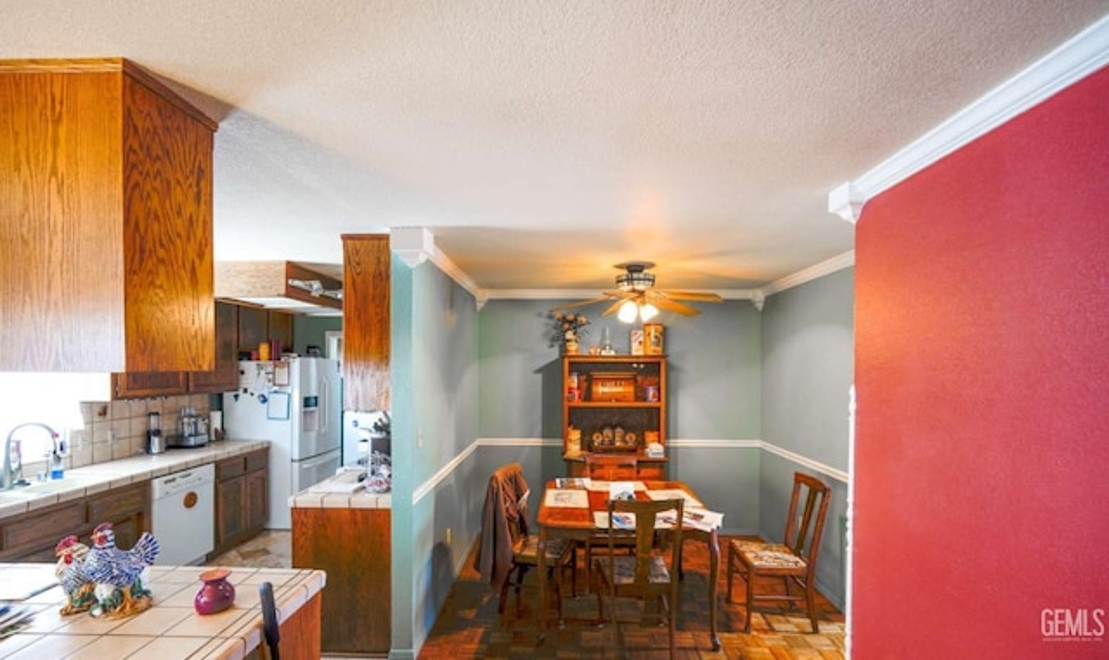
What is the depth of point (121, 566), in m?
1.526
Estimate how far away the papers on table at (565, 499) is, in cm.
351.7
